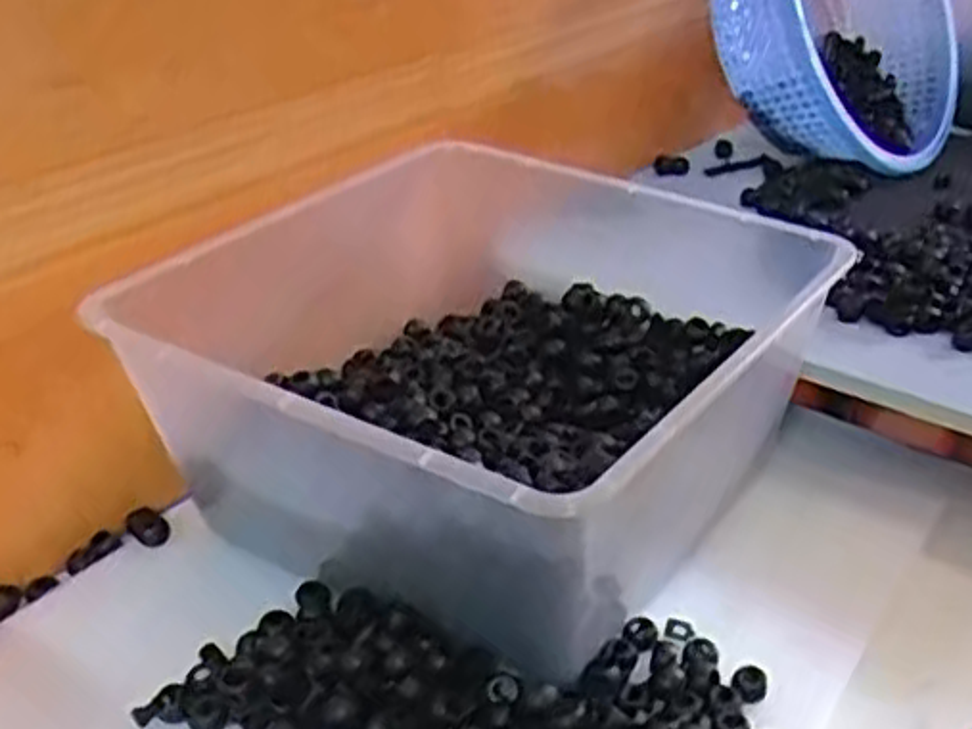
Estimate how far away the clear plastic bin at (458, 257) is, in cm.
62.1
